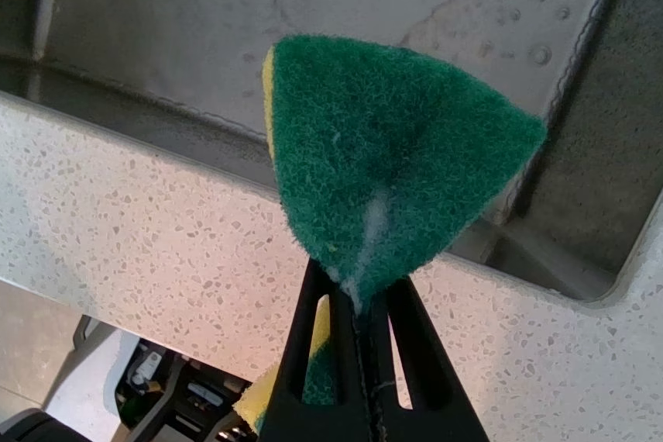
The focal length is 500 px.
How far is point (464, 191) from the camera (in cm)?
9.9
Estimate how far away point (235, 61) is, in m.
0.448
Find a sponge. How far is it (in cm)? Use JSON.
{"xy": [386, 150], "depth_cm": 10.0}
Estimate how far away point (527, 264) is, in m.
0.298
